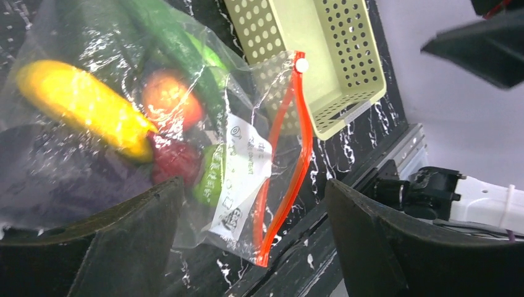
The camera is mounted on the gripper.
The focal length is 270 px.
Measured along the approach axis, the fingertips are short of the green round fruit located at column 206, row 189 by 5 centimeters.
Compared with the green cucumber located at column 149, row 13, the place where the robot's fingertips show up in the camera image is lower.
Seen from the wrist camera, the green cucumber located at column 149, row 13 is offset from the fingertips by 9 centimeters left.
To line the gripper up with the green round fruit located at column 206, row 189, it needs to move 4 centimeters left.
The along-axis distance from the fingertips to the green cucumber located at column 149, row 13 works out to 15 centimeters.
